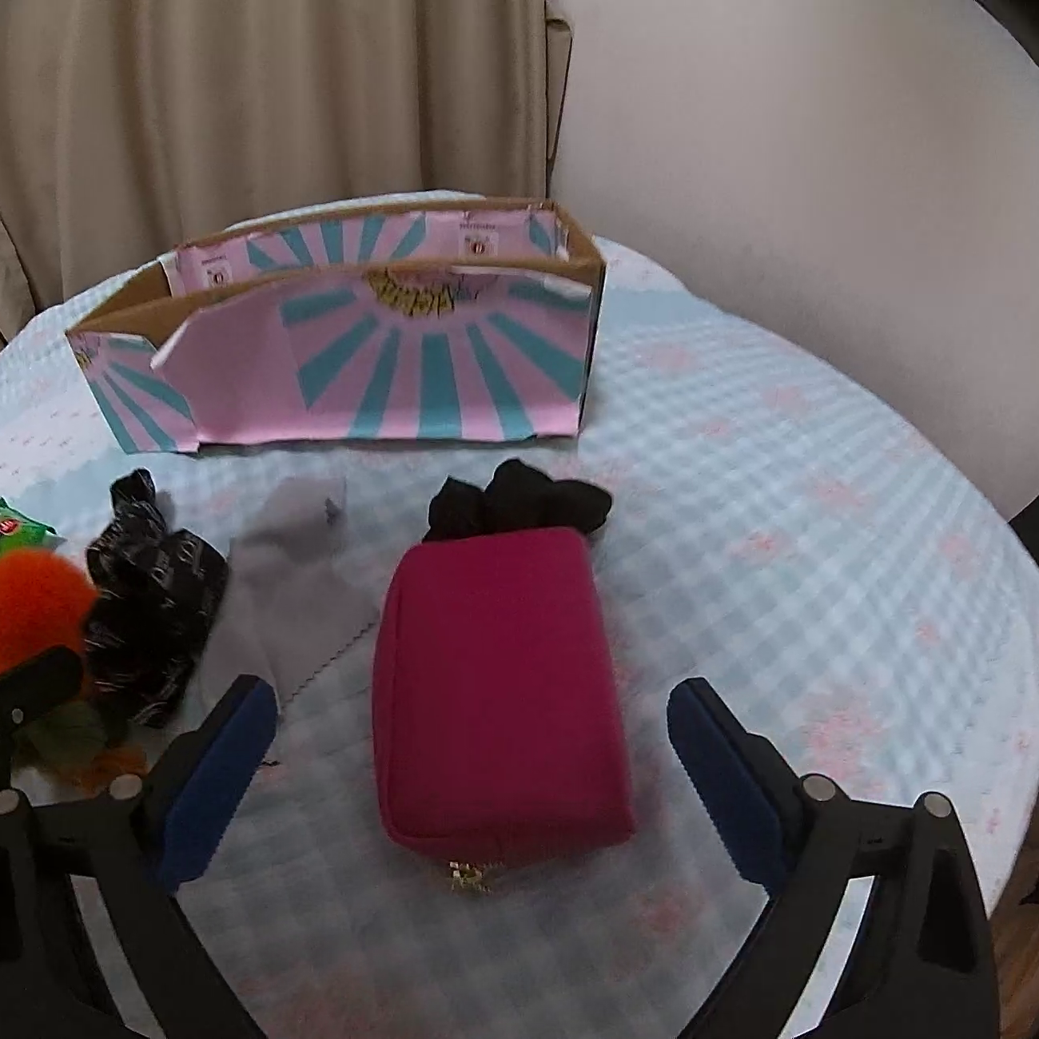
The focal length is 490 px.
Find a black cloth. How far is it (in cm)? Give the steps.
Location: (523, 499)
Edges: (432, 501), (610, 494)
Span in pixels = √((610 − 432)² + (501 − 494)²) = 178 px
True span ≈ 7.1 cm
Depth = focal length × true span / span in pixels = 490 × 7.1 / 178 = 19.5 cm
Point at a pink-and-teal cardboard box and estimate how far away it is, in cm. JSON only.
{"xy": [434, 319], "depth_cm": 20.9}
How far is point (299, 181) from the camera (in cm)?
65.1
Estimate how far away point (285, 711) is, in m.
0.16
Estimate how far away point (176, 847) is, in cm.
5.6
